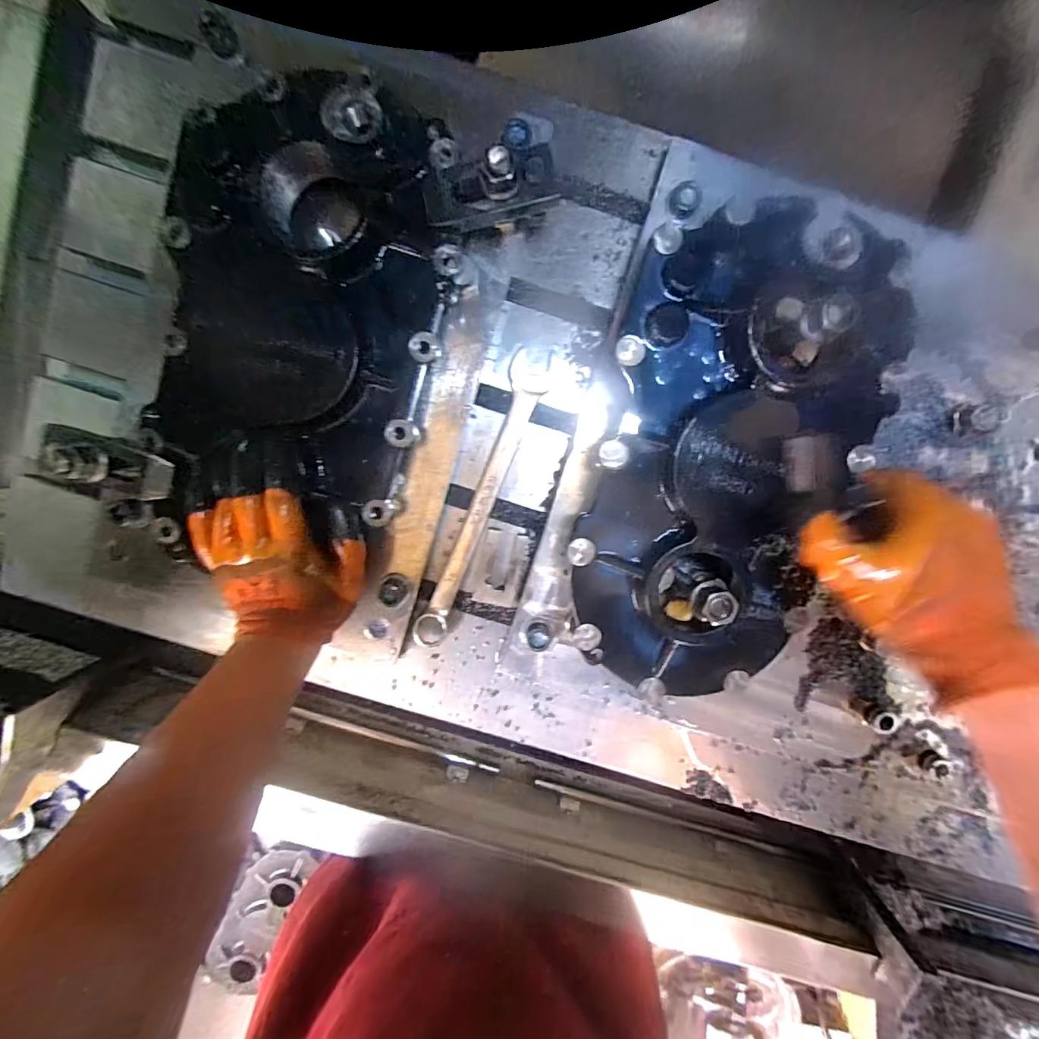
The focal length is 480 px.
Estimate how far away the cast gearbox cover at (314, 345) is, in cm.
36.7
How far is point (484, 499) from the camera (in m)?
0.45
